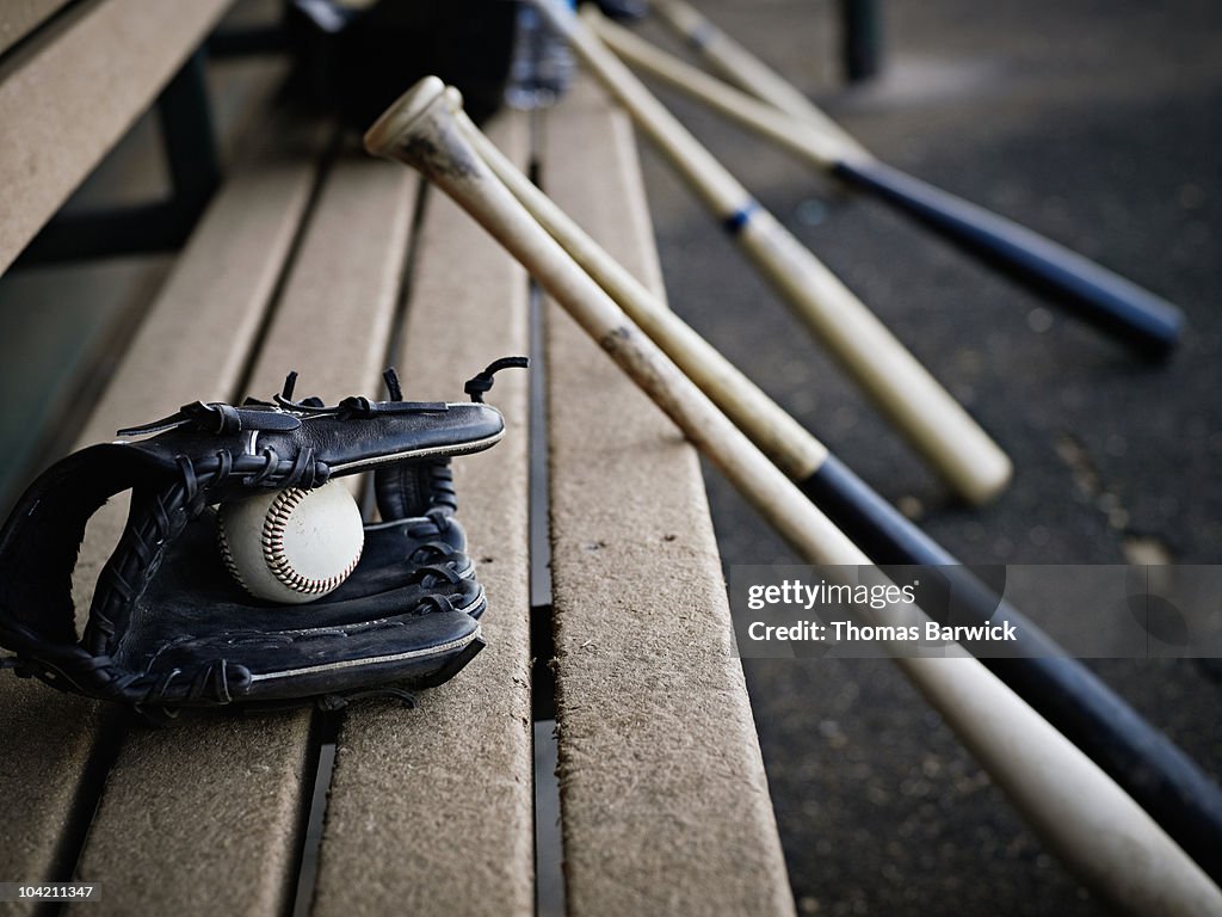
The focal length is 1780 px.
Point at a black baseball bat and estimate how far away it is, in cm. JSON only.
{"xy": [898, 186], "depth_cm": 177.0}
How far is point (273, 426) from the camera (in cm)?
100.0
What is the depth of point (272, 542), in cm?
100.6
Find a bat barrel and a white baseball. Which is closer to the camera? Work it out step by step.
Bat barrel: at (1028, 259), depth ≈ 166.2 cm
White baseball: at (292, 542), depth ≈ 101.0 cm
Compare the depths: 101.0 < 166.2
Closer to the camera: white baseball
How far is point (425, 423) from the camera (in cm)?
103.5
